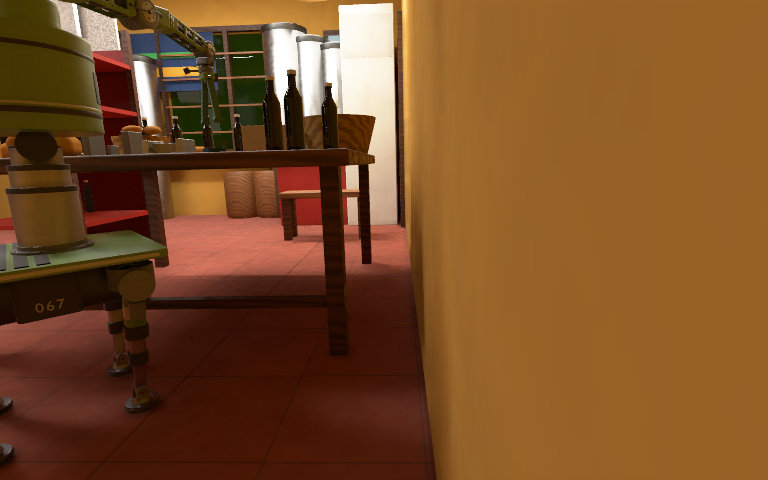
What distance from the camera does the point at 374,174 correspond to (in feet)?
15.46

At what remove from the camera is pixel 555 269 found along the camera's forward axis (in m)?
0.20

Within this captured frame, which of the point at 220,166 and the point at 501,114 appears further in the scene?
the point at 220,166

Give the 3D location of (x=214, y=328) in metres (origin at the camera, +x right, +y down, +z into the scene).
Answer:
(-0.800, 0.417, 1.882)

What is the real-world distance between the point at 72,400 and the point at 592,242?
1.70 meters

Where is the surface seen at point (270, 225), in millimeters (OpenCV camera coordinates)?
(-1436, -183, 5046)

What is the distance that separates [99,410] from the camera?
126.5 cm

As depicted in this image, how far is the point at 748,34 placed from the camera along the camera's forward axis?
88mm

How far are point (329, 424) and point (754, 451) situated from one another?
1211 mm

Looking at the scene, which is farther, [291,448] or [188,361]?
[188,361]

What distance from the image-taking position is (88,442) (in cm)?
111.8

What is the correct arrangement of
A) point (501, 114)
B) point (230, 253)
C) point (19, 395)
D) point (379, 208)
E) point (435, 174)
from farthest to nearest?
1. point (379, 208)
2. point (230, 253)
3. point (19, 395)
4. point (435, 174)
5. point (501, 114)

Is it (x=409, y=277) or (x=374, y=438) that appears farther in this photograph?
(x=409, y=277)

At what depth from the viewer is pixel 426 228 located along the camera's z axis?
45.29 inches

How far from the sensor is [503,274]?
0.988ft

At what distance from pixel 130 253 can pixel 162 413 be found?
20.32 inches

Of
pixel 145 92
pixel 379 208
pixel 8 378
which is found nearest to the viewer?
pixel 8 378

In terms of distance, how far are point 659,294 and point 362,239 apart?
9.362 feet

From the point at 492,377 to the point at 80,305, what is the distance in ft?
3.93

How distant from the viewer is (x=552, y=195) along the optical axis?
20.2 cm

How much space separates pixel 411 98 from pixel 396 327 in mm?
1209

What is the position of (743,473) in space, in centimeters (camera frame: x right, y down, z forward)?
(8.2, 5.4, 9.1)

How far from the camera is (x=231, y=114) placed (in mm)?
5853
